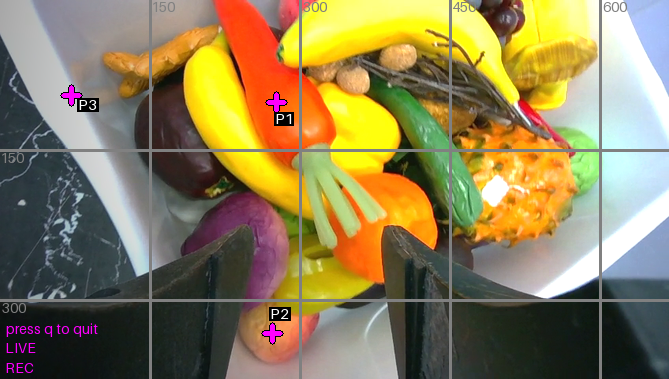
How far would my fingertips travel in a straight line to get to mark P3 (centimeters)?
12.6
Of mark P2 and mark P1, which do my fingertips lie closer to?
mark P1
